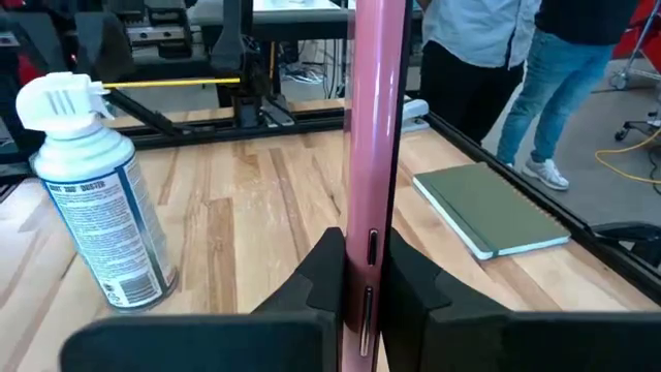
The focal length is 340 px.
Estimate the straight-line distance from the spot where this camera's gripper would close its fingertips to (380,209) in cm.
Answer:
3.3

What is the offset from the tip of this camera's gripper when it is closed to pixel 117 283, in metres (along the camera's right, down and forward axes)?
(-0.195, 0.067, 0.180)

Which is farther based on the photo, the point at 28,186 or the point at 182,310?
the point at 28,186

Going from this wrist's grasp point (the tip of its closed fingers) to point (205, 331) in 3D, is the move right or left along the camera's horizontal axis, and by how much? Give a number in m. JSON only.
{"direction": "left", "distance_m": 0.023}

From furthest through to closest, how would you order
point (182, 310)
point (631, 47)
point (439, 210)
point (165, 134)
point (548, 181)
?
point (631, 47) > point (548, 181) > point (165, 134) > point (439, 210) > point (182, 310)

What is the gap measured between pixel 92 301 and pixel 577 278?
50.8 centimetres

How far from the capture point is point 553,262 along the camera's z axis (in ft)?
1.247

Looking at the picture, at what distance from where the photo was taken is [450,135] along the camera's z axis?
638 millimetres

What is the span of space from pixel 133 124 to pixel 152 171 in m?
0.172

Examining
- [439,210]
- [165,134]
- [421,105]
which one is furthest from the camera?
[421,105]

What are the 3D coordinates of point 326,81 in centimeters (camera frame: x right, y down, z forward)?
(-1.6, -105.2, 337.8)

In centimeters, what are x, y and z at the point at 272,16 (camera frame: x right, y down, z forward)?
(-14.5, -43.7, 85.9)

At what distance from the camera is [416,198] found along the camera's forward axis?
48.2 centimetres

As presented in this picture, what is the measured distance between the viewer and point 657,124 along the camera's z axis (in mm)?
2390

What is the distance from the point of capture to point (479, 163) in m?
0.542

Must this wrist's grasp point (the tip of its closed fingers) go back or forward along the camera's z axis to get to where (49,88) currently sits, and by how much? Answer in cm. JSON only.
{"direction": "forward", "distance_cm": 11.2}

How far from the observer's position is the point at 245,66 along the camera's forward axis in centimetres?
57.0

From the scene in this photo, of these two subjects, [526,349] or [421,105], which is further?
[421,105]

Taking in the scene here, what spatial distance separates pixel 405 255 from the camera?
0.081m

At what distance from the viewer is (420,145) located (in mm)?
623

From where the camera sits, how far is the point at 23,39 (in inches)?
10.12

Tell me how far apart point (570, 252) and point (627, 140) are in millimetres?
2893

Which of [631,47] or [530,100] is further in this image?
[631,47]

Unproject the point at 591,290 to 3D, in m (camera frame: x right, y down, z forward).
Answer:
(0.276, 0.111, 0.347)

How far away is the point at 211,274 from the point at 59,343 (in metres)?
0.138

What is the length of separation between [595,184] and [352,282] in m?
2.496

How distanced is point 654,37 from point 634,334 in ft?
15.049
